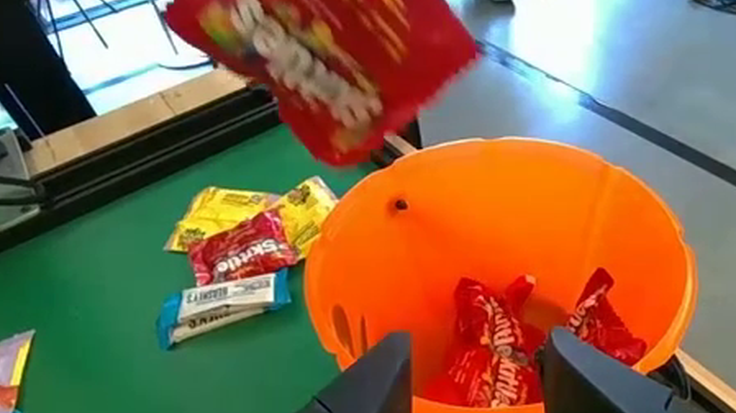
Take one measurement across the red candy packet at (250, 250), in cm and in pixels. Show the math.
Actual span ≈ 7.9 cm
Opposite edges: (195, 277), (284, 234)
Span in pixels = √((284 - 195)² + (277 - 234)²) = 99 px
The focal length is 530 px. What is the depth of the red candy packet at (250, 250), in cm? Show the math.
Depth = focal length × actual span / span in pixels = 530 × 7.9 / 99 = 42.3 cm
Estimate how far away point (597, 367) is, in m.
0.084
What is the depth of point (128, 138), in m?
0.564
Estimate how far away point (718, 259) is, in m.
1.490
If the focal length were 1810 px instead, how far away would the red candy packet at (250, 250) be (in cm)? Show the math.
Depth = focal length × actual span / span in pixels = 1810 × 7.9 / 99 = 144.4 cm
